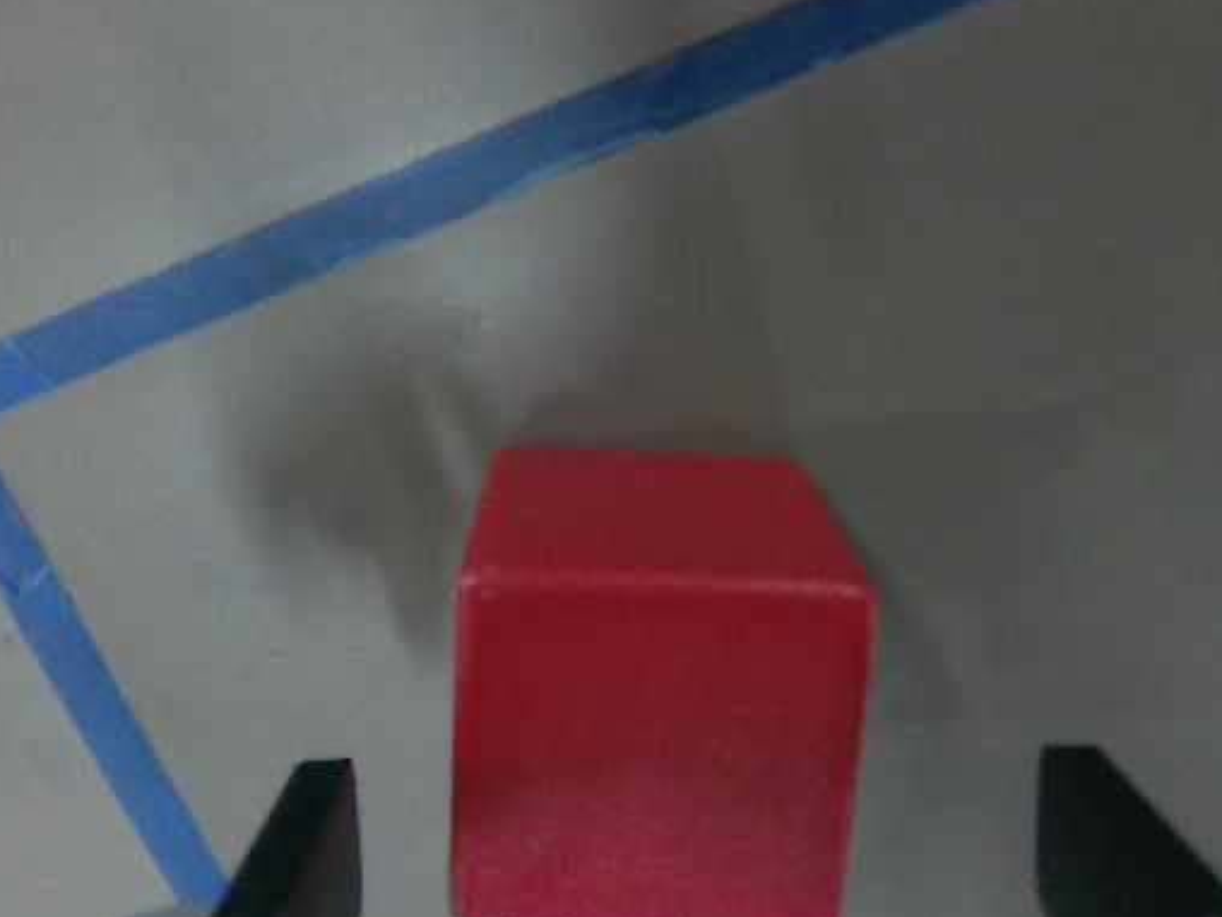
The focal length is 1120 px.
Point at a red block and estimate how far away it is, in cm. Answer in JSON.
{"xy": [669, 607], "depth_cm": 12.9}
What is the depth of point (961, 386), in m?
0.174
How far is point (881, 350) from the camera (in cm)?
17.2
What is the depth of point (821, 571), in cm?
13.6
